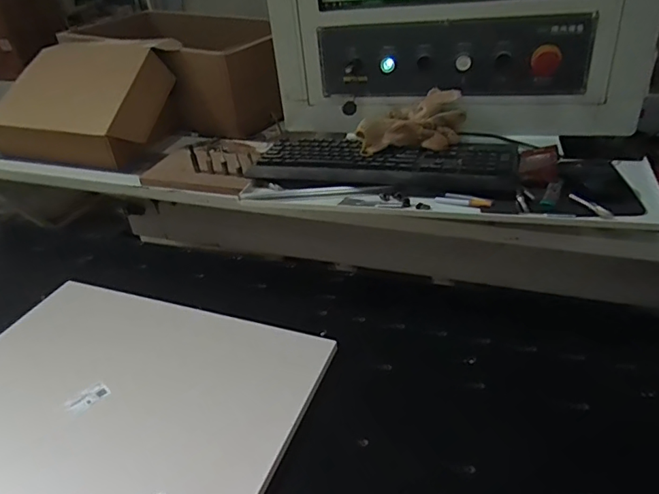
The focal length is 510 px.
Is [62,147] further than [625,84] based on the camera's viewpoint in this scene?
Yes

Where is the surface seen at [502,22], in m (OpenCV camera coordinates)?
(0.280, -0.363, 0.829)

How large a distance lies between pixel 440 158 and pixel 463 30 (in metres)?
0.217

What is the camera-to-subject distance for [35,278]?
1.097 metres

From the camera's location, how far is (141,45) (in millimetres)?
1230

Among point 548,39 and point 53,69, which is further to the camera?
point 53,69

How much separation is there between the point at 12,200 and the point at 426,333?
4.101 ft

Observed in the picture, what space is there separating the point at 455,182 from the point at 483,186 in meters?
0.043

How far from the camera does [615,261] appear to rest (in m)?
0.833

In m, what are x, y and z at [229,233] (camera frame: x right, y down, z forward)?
(-0.298, -0.040, 1.537)

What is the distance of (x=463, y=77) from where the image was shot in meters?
0.894

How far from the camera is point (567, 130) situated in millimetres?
1057

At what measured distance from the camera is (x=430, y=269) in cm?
131.1

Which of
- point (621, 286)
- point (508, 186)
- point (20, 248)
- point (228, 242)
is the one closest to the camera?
point (508, 186)

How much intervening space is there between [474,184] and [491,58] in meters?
0.232

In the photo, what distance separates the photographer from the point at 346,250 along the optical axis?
1.421 metres

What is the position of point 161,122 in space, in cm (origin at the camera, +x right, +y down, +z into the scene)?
(-39.6, -29.3, 121.1)

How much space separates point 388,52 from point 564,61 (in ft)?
0.961

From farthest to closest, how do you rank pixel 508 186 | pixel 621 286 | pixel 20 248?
pixel 20 248, pixel 621 286, pixel 508 186

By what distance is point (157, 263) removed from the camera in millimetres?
1100

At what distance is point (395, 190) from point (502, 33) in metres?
0.308

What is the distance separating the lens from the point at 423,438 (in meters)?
0.692

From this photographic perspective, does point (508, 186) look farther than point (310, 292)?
No
